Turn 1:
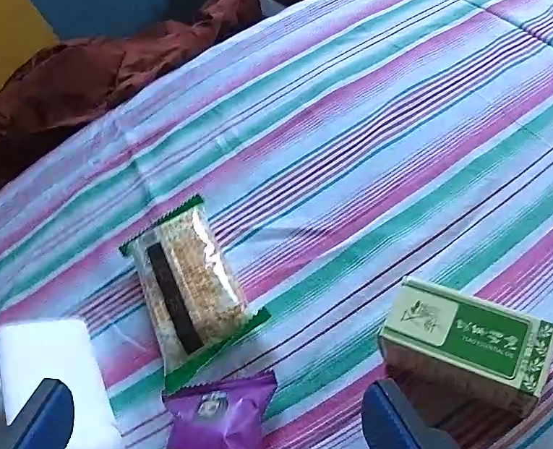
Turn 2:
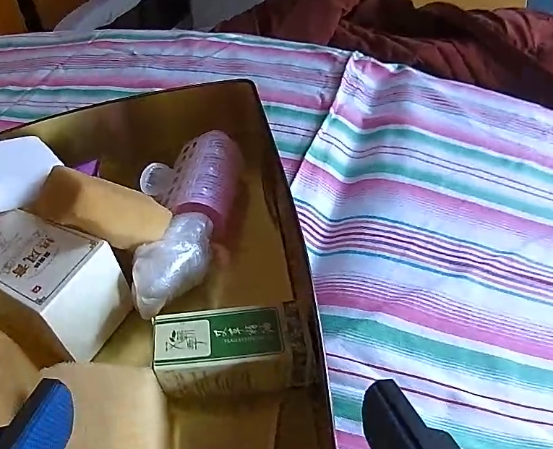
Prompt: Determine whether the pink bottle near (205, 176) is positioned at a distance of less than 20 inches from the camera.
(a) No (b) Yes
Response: b

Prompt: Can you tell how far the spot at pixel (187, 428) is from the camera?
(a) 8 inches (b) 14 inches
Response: a

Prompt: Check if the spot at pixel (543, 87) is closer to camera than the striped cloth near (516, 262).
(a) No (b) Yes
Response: a

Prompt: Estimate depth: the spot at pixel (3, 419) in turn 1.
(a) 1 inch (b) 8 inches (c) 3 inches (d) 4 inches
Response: b

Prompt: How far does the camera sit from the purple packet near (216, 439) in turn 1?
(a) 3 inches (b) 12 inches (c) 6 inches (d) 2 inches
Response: c

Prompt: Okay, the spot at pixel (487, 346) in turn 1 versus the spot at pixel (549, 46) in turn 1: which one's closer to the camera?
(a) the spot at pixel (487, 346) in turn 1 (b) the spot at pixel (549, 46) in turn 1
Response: a

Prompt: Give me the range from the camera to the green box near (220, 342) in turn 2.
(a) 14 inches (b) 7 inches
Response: b

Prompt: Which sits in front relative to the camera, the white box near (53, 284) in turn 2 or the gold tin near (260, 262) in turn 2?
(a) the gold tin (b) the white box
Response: b

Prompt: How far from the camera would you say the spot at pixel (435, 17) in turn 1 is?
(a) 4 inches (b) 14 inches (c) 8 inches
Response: b

